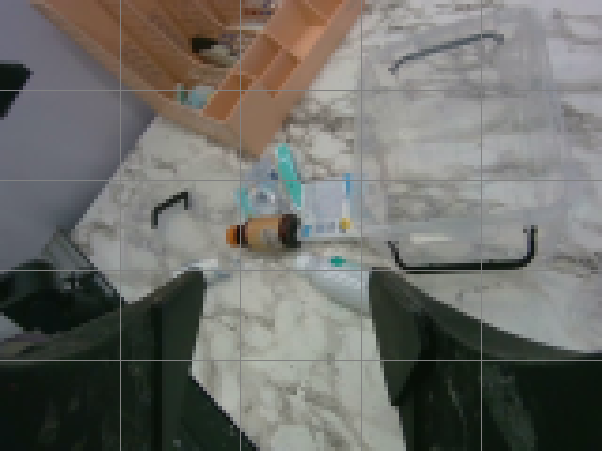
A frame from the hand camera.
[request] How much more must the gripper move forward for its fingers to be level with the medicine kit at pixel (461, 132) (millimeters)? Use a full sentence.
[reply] In the pointing direction, the distance still to close between the jaws and the medicine kit at pixel (461, 132) is 283 millimeters.
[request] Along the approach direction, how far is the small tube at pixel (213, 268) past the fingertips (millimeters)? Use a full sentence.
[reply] The fingertips would draw level with the small tube at pixel (213, 268) after a forward move of 193 millimeters.
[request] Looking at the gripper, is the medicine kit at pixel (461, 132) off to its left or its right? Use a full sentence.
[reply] The medicine kit at pixel (461, 132) lies to the gripper's right.
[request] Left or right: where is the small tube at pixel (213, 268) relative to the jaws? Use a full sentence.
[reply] In this image, the small tube at pixel (213, 268) sits on the gripper's left.
